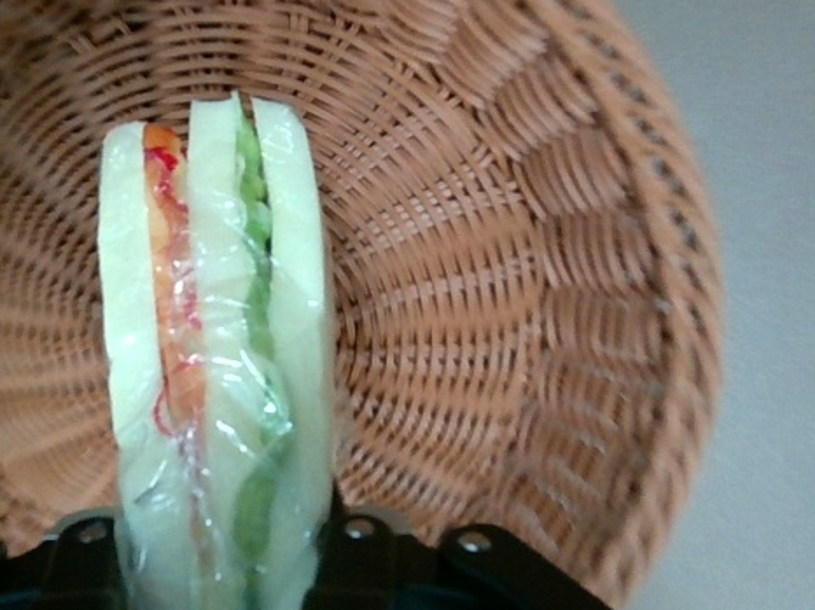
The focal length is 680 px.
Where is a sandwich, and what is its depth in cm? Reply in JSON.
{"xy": [214, 278], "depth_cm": 13.3}
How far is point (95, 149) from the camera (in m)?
0.222
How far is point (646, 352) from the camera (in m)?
0.187
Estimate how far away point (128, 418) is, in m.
0.127
